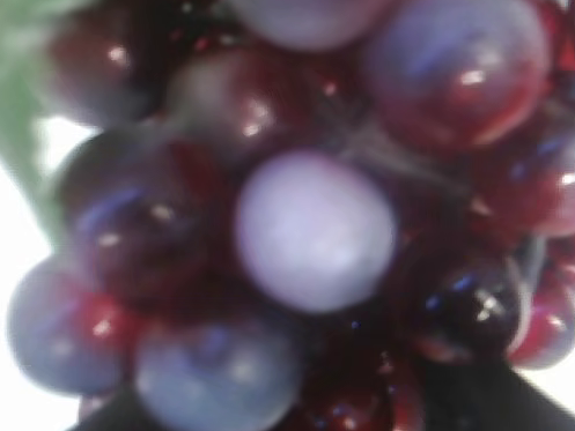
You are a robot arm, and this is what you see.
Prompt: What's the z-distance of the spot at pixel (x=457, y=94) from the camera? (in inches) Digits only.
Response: 2.9

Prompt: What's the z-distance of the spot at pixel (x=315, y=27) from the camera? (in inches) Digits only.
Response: 3.0

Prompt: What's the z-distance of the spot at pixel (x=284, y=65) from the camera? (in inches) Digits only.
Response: 3.3

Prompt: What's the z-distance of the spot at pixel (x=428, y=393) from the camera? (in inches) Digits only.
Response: 3.8

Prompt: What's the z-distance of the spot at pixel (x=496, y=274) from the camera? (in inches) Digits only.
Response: 3.2

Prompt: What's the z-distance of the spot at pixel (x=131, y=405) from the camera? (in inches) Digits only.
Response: 3.1

